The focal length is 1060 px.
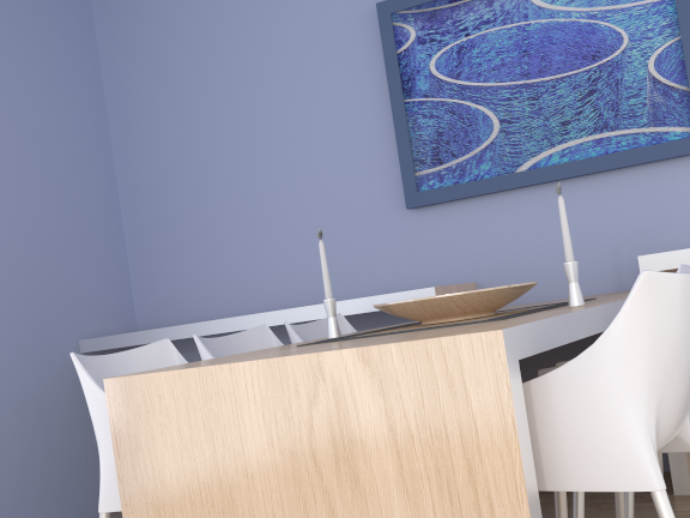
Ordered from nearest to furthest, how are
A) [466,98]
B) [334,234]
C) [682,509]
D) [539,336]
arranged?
[539,336] < [682,509] < [466,98] < [334,234]

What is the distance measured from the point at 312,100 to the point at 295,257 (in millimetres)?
724

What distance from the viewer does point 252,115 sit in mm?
5041

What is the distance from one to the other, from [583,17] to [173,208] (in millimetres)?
2152

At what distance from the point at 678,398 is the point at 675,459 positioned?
1.67 meters

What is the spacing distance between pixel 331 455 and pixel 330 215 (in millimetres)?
2693

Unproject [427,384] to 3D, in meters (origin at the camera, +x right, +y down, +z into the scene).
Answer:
(0.16, 0.25, 2.15)

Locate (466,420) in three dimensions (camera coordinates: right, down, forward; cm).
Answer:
(24, 32, 211)

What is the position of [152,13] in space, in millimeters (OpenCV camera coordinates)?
(-960, -1222, 5288)

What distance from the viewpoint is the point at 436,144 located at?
4.56 metres

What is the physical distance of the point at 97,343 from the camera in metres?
4.91

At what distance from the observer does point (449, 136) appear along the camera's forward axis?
4528 mm

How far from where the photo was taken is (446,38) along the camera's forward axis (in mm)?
4526

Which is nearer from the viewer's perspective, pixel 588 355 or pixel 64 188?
pixel 588 355

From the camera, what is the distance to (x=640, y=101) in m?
4.18

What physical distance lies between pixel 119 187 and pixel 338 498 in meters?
3.48

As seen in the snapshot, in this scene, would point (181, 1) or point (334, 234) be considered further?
point (181, 1)

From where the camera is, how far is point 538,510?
2103 millimetres

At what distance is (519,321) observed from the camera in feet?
7.77

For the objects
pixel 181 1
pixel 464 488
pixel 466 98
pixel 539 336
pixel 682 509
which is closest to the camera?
pixel 464 488

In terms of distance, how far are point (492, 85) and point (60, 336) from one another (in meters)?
2.24

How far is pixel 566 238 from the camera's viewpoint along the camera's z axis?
2994 millimetres
